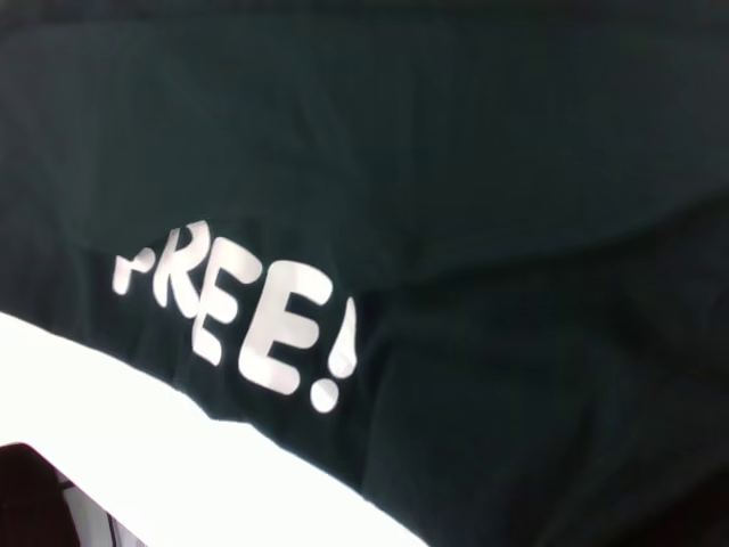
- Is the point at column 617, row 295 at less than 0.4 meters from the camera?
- yes
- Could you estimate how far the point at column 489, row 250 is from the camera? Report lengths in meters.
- 0.258 meters
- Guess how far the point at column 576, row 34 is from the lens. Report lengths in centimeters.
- 24.1 centimeters
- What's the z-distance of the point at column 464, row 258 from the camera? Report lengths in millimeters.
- 263 millimeters
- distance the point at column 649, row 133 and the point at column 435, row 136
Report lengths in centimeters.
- 8.1 centimeters
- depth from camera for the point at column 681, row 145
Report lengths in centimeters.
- 22.3 centimeters
